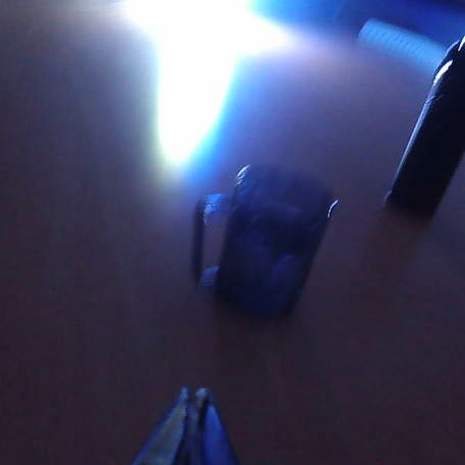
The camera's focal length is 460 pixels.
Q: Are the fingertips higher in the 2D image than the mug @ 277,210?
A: No.
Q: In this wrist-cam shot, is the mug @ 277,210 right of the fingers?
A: Yes.
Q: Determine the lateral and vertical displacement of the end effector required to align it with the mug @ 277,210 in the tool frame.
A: Right by 4.2 cm, then up by 2.9 cm.
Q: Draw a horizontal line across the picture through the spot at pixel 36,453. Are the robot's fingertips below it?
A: No.
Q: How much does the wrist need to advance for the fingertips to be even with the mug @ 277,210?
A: 15.3 cm.
